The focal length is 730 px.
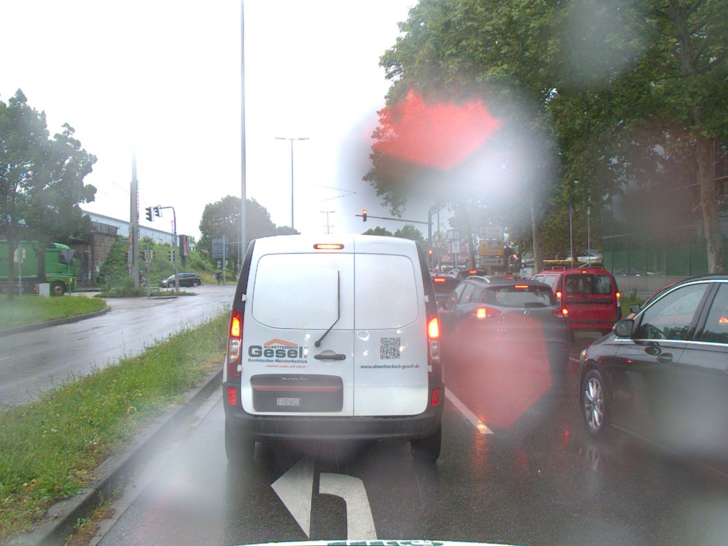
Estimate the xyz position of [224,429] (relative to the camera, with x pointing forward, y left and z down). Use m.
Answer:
(5.35, 1.02, 1.09)

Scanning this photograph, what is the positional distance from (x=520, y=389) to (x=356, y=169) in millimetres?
6796

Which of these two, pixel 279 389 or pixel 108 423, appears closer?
pixel 279 389

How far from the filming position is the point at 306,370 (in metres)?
5.44

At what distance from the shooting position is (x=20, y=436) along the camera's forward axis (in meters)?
5.44

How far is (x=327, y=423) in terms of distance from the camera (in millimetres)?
5410

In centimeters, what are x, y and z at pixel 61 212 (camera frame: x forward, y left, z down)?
(3040, 1266, -241)

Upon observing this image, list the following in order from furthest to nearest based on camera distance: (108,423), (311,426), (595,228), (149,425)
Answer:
(595,228) → (149,425) → (108,423) → (311,426)

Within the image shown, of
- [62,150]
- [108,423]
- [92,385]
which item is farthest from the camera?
[62,150]

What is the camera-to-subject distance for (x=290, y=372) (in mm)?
5459

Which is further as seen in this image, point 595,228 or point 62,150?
point 595,228

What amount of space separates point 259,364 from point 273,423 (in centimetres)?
43

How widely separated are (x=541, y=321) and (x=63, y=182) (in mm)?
29818

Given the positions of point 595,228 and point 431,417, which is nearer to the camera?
point 431,417

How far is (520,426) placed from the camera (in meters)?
11.3

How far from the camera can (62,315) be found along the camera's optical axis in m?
26.8

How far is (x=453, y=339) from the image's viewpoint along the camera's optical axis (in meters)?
5.60

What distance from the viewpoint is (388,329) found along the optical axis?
548cm

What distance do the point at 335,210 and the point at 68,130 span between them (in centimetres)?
2905

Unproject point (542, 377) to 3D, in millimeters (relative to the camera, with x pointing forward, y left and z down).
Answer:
(11316, -2724, 1521)

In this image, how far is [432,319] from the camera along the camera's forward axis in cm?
556

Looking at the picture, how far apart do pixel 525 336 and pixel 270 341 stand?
22.2 feet

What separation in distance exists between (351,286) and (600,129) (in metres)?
19.7
